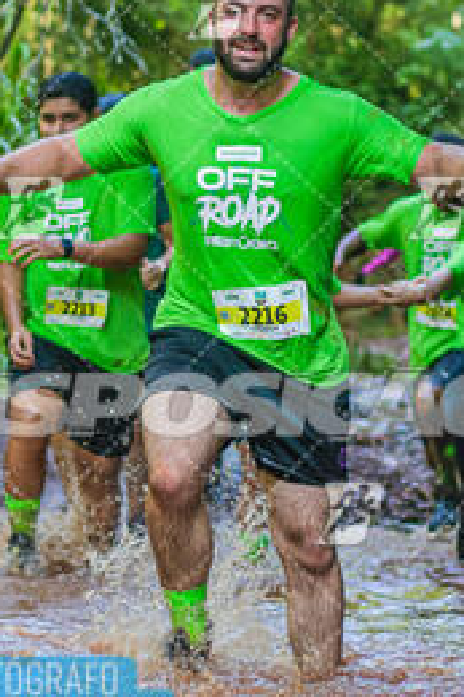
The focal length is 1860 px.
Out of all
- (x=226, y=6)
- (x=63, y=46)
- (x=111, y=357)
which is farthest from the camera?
(x=63, y=46)

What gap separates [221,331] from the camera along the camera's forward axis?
5.19 m

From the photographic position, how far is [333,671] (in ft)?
17.8

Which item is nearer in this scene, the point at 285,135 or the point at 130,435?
the point at 285,135

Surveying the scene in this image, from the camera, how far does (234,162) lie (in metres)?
5.12

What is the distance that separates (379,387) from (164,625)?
34.1ft

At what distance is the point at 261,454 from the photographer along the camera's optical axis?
205 inches

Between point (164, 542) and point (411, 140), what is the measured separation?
1308 millimetres

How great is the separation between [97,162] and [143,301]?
2.47 m

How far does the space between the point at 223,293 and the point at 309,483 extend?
0.59 meters

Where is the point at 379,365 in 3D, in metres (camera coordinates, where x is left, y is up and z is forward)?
(-1.39, -0.16, 17.47)

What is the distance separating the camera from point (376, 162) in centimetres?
518

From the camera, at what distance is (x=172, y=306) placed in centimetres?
530

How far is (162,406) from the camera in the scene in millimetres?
5067

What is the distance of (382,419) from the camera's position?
14056mm

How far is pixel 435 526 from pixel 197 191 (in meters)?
4.75

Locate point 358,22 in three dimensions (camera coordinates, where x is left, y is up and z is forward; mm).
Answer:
(-1605, 4145, 23453)

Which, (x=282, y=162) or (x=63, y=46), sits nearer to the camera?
(x=282, y=162)

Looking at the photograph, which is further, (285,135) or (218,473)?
(218,473)

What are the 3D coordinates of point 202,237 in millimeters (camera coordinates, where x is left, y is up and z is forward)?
(82, 311, 5174)

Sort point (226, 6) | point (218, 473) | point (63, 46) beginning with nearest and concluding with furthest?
1. point (226, 6)
2. point (218, 473)
3. point (63, 46)

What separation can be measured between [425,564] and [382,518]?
172 cm

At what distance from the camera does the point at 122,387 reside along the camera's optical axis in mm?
7493
